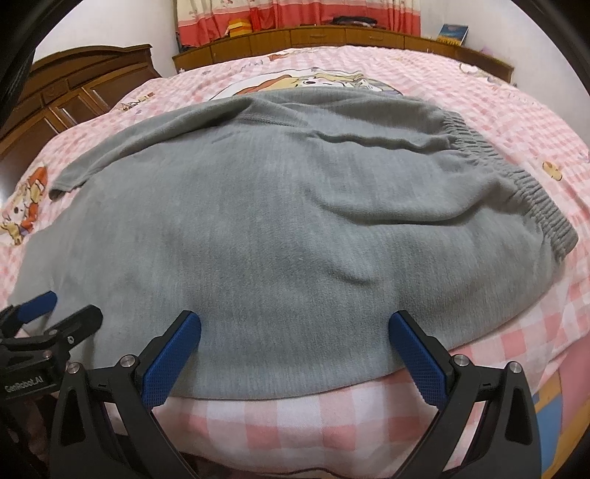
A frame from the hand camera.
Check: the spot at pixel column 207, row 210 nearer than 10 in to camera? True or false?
True
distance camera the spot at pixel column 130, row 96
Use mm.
664 mm
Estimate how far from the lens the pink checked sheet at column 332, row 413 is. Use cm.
8 cm
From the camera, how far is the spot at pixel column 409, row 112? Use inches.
6 in
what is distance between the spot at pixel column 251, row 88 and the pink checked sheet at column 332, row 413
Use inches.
17 in
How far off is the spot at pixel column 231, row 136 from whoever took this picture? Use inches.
6 in
